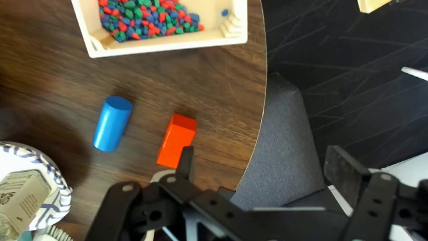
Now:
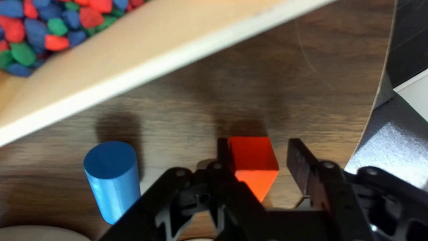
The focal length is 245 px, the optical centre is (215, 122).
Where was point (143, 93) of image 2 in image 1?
[150, 75]
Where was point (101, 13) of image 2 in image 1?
[155, 33]
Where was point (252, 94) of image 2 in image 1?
[202, 94]
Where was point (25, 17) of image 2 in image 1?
[129, 25]
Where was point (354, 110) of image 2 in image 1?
[251, 122]
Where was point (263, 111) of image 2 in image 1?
[205, 107]
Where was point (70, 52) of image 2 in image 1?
[138, 41]
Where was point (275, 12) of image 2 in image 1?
[208, 42]
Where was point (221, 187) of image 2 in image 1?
on the gripper
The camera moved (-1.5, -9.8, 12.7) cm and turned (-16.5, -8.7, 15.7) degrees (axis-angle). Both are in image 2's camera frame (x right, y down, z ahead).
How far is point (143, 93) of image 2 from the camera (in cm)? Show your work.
Same point in image 1: (150, 75)
Lens distortion: small
With the camera's turn undone = (150, 75) rotated by (16.5, 8.7, -15.7) degrees = (164, 15)
Shift in y = 15 - 93 = -78 px
Pixels from centre = 15 - 122 = -107 px
Depth = (focal length * move down - pixels from centre * move ahead) / shift = (245 * (-9.8) - (-107) * 12.7) / (-78) = (-2401 - (-1358.9)) / (-78) = -1042.1 / (-78) = 13.4 cm
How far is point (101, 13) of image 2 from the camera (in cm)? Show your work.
Same point in image 1: (155, 33)
Lens distortion: small
With the camera's turn undone = (155, 33) rotated by (16.5, 8.7, -15.7) degrees = (153, -35)
Shift in x = 153 - 101 = 52 px
Pixels from centre = 153 - 215 = -62 px
Depth = (focal length * move right - pixels from centre * move ahead) / shift = (245 * (-1.5) - (-62) * 12.7) / 52 = (-367.5 - (-787.4)) / 52 = 419.9 / 52 = 8.1 cm
